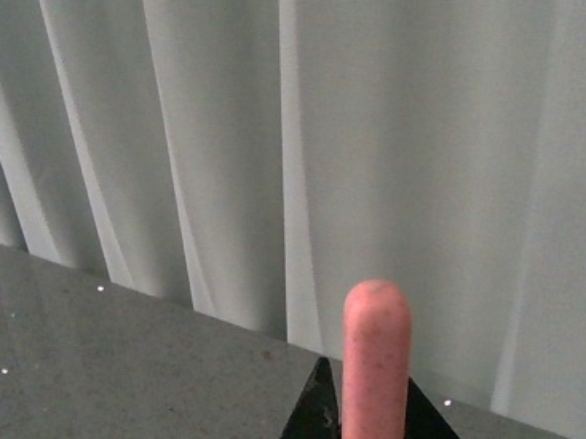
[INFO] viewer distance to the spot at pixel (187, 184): 56.9 centimeters
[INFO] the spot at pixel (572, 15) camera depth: 35.5 centimeters
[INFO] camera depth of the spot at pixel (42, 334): 65.7 centimeters
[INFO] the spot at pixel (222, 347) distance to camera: 61.6 centimeters
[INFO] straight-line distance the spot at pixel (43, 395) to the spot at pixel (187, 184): 23.3 centimeters
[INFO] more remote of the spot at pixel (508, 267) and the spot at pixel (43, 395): The spot at pixel (43, 395)
